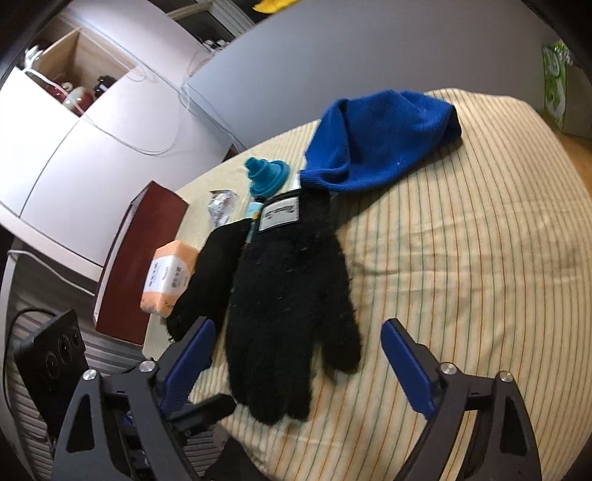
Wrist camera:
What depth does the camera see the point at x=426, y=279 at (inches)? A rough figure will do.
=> I'd say 5 inches.
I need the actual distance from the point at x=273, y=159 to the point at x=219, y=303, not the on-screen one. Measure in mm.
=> I'd say 215 millimetres.
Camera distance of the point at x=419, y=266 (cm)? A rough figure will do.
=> Depth: 14 centimetres.
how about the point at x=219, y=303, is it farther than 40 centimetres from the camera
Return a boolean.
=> false
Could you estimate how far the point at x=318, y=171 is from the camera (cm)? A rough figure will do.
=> Close to 17 centimetres.
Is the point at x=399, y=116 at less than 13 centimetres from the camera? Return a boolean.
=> false
